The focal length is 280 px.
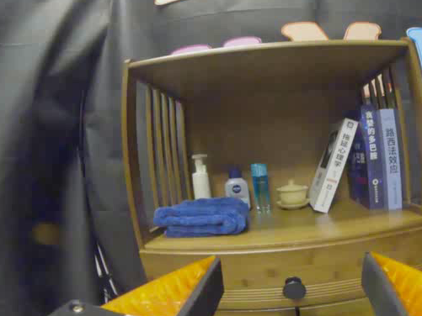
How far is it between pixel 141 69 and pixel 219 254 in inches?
16.59

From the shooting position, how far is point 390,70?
49.1 centimetres

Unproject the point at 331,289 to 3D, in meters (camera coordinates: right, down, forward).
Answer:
(0.196, 0.274, 0.405)

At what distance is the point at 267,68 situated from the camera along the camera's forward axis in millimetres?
553

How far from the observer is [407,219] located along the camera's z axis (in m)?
0.411

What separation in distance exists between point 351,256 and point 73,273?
81.6 cm

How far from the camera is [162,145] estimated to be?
66.7cm

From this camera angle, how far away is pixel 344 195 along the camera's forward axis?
0.723 m

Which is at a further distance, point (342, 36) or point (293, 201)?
point (342, 36)

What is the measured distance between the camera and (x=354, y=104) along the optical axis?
73.9 cm

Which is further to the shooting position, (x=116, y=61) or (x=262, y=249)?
(x=116, y=61)

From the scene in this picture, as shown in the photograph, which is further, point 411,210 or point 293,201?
point 293,201

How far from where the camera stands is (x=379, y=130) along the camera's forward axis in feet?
1.718

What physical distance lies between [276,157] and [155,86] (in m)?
0.411

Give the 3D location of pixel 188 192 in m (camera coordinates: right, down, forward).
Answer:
(-0.067, 0.112, 0.779)

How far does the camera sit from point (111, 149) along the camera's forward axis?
888 millimetres

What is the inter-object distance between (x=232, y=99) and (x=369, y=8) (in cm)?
66.1
